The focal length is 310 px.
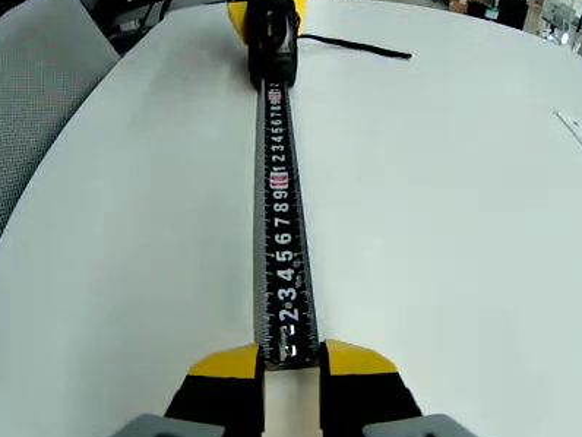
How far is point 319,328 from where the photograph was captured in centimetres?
13.7

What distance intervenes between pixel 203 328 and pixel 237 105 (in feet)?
0.62

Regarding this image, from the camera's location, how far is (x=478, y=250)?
16.1 centimetres

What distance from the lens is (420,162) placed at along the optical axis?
8.13 inches

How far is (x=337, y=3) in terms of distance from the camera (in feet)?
1.61

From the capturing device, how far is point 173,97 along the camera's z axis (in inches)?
10.55

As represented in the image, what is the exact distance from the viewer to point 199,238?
17.0 centimetres

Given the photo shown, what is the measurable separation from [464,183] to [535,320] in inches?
4.25

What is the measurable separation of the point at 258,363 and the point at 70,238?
158mm

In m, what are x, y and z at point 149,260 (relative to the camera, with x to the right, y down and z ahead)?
(-0.079, 0.025, 0.161)

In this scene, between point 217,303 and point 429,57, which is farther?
point 429,57

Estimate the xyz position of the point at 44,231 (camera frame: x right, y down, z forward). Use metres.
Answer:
(-0.177, 0.013, 0.171)

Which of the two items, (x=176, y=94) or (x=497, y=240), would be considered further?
(x=176, y=94)

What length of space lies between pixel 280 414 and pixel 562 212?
0.24 m

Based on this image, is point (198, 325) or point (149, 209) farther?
point (149, 209)

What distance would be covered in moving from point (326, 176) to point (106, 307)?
6.14 inches

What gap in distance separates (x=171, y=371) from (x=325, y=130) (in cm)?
19.1

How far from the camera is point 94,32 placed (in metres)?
0.31

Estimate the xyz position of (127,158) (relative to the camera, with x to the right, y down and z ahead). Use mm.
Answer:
(-127, -45, 214)

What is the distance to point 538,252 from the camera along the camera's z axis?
0.16 metres

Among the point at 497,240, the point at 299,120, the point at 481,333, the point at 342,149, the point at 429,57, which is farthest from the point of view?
the point at 429,57

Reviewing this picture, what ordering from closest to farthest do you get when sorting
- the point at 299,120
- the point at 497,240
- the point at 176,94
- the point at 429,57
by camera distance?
the point at 497,240
the point at 299,120
the point at 176,94
the point at 429,57

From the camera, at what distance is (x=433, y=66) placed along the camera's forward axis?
0.31m
